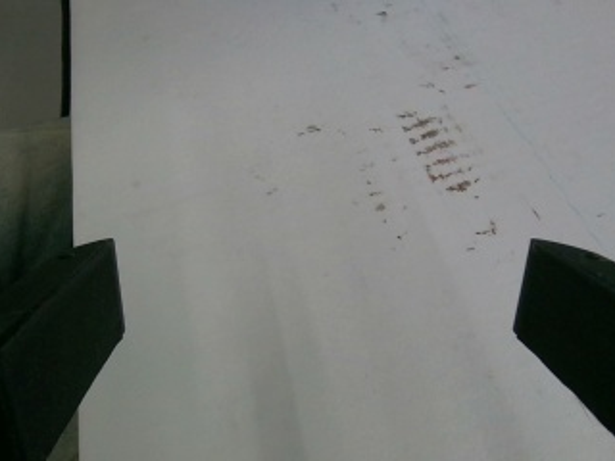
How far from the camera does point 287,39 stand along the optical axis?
0.337m

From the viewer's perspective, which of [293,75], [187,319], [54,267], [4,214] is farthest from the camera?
[4,214]

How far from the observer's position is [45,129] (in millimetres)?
453

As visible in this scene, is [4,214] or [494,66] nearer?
[494,66]

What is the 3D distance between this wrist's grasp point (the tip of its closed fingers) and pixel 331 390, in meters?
0.122

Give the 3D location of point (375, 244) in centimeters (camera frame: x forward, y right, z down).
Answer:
(25.0, 4.0, 0.8)

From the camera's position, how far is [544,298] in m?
0.090

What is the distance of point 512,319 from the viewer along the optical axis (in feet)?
0.760

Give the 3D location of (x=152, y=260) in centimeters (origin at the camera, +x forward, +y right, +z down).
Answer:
(23.9, -9.1, 1.7)

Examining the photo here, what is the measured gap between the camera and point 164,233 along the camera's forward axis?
247 mm

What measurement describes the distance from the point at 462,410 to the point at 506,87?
23.6 cm

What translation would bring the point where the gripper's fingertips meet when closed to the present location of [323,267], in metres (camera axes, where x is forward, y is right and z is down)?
(0.129, 0.008, 0.015)

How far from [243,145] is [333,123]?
6.5cm

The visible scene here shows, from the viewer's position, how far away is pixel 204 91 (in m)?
0.305

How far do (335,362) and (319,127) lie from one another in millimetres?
159

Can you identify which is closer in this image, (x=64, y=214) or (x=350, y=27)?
(x=350, y=27)

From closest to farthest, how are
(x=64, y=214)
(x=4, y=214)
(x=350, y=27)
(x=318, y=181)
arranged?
(x=318, y=181) → (x=350, y=27) → (x=4, y=214) → (x=64, y=214)

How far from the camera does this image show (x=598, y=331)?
0.078 meters

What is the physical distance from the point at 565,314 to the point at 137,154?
260 mm

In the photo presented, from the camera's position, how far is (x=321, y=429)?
201mm

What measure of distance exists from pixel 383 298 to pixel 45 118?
125.1 centimetres

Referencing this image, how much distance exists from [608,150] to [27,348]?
0.347 m

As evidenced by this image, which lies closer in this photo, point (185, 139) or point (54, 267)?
point (54, 267)

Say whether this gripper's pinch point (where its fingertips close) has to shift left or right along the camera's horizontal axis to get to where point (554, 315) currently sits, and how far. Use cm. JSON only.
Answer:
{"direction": "right", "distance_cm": 4.9}

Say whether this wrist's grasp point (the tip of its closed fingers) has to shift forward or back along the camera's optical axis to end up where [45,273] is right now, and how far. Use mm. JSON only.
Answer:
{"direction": "back", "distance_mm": 40}

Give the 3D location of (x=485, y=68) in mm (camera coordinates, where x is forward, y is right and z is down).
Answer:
(330, 136, -125)

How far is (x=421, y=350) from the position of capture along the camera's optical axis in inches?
8.73
